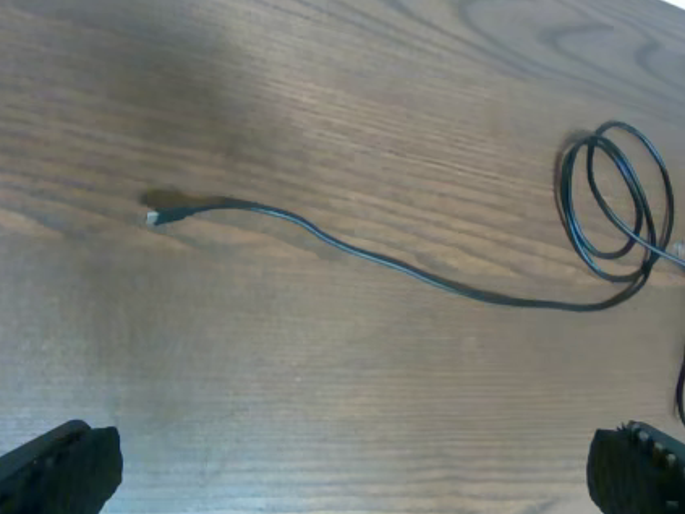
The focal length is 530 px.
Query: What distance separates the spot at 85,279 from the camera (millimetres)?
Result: 316 mm.
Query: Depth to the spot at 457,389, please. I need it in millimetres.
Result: 397 mm.
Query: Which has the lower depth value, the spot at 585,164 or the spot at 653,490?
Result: The spot at 653,490.
